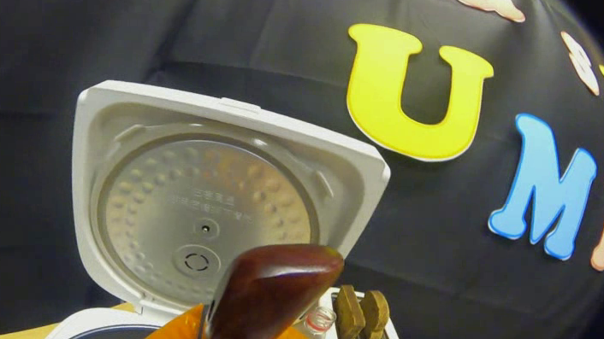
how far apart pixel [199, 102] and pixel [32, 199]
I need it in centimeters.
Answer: About 93.2 cm
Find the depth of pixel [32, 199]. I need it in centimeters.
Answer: About 57.9 cm
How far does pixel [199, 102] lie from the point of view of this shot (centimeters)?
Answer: About 14.7 cm
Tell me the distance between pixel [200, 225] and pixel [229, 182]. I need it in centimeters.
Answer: About 4.2 cm
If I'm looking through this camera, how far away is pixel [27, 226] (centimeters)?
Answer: About 57.6 cm
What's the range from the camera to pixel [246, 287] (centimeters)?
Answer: About 6.3 cm
